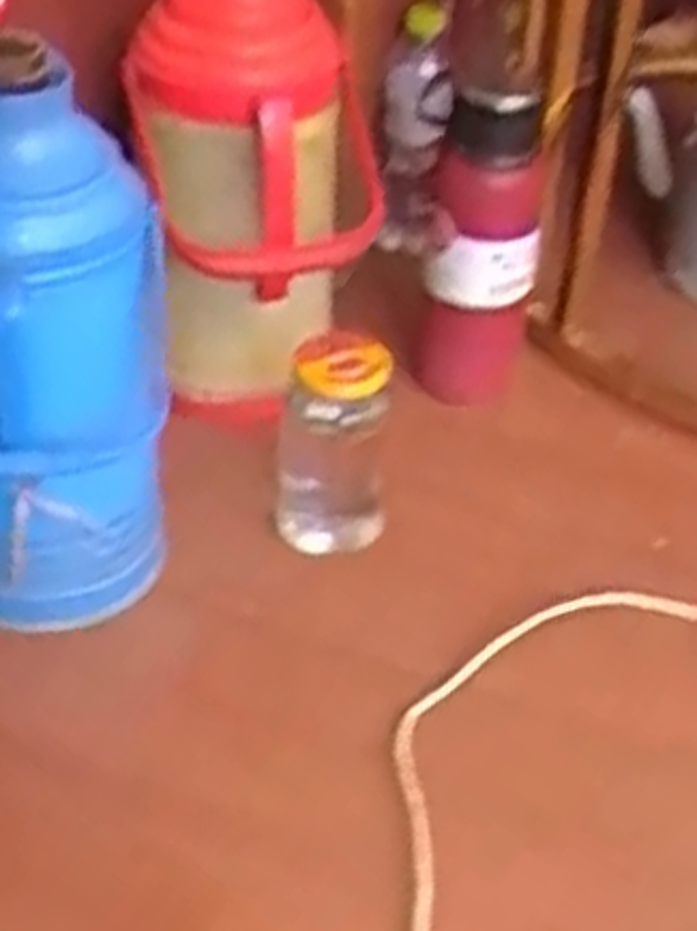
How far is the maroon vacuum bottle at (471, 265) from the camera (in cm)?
124.2
